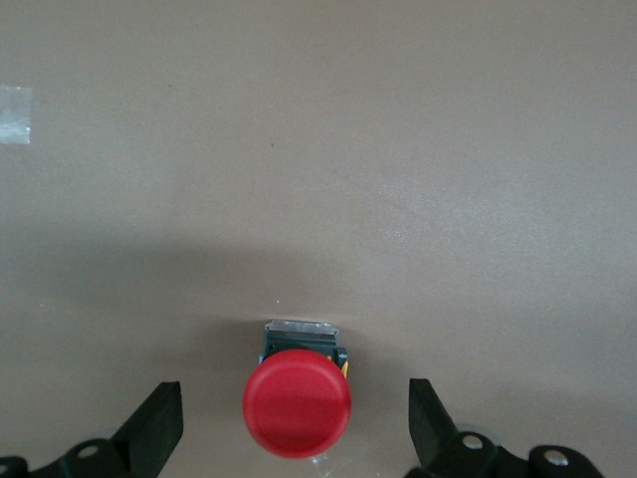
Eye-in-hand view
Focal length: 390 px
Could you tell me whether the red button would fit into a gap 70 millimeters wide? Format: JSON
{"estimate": true}

